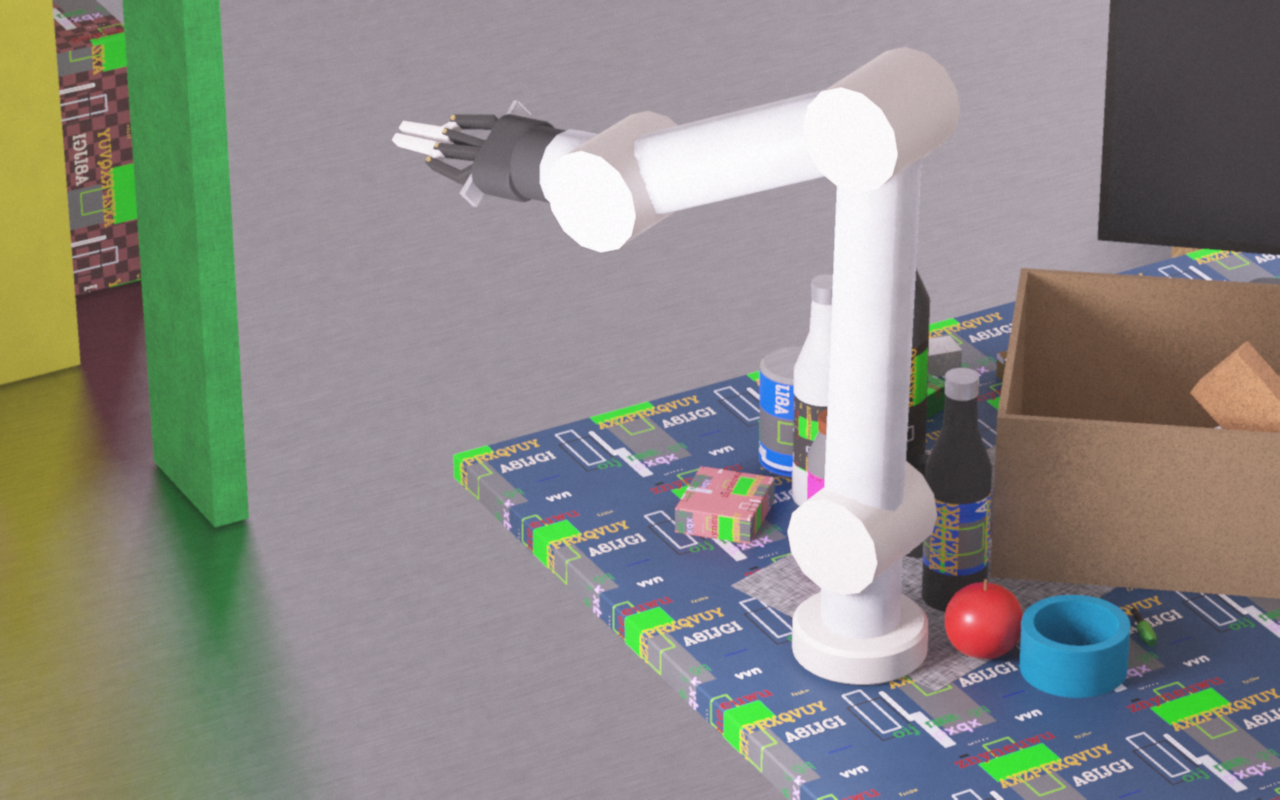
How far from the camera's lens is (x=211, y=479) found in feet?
18.172

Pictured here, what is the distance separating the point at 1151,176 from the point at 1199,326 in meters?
0.261

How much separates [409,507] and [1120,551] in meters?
1.844

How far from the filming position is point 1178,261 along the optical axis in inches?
178.36

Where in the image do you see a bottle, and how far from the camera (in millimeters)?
[958, 496], 3855 millimeters

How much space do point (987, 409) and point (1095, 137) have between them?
2.411m

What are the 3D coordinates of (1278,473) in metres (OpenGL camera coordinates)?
(0.578, -0.067, -3.871)

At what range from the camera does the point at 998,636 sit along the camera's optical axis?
380.9 cm

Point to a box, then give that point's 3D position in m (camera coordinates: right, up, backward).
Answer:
[725,505], at (0.081, -0.100, -4.035)

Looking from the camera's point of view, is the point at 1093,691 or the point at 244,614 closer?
the point at 1093,691

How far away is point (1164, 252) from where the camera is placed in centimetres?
625.7

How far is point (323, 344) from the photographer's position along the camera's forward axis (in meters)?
6.019

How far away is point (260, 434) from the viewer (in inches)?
228.14

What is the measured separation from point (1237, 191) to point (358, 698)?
4.654 ft

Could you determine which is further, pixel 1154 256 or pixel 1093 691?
pixel 1154 256

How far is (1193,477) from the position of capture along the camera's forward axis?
3886 millimetres

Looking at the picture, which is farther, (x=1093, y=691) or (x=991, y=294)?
(x=991, y=294)

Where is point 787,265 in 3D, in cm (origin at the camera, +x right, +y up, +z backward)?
(21.5, 19.6, -622.6)

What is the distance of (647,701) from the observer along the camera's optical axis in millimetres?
5211
